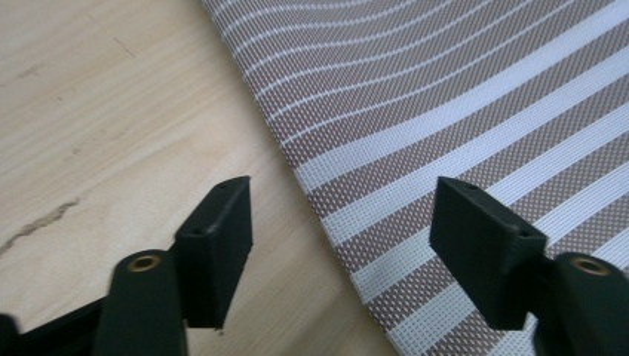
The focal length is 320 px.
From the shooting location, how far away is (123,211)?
13.8 centimetres

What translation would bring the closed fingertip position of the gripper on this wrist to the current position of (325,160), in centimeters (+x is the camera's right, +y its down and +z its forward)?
(-0.5, -1.4, 2.5)

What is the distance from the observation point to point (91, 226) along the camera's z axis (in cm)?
13.5

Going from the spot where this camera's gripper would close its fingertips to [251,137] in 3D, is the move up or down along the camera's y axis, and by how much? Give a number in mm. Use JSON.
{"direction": "up", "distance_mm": 26}

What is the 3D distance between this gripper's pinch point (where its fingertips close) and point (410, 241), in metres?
0.035

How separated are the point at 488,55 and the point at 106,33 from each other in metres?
0.217

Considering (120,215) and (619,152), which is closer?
(120,215)

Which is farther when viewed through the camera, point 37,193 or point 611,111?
point 611,111

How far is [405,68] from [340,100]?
0.158ft

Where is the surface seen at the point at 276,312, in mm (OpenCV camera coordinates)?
(-14, 52, 124)

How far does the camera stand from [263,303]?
125 mm

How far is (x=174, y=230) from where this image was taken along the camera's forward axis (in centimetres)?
13.5

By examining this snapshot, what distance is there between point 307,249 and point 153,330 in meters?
0.088

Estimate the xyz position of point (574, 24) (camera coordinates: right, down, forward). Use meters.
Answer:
(0.159, -0.093, 0.194)

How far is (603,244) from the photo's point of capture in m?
0.141

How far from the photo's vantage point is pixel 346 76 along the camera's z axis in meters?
0.163

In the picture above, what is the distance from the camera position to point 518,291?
0.069 m

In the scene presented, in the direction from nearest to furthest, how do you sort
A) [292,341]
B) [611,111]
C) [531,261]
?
[531,261]
[292,341]
[611,111]

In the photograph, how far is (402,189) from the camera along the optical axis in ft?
0.460

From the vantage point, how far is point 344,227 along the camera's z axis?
13.0 centimetres

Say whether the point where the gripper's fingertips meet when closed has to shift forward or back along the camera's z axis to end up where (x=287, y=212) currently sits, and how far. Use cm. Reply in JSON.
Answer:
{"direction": "forward", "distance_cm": 2.8}

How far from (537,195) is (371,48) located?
112 mm

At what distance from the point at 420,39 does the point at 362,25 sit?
0.034 meters

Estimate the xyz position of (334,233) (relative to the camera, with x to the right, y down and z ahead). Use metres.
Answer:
(0.009, 0.022, 0.128)

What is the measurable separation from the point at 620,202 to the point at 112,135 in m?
0.242

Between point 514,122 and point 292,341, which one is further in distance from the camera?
point 514,122

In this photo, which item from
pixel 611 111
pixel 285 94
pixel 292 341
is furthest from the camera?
pixel 611 111
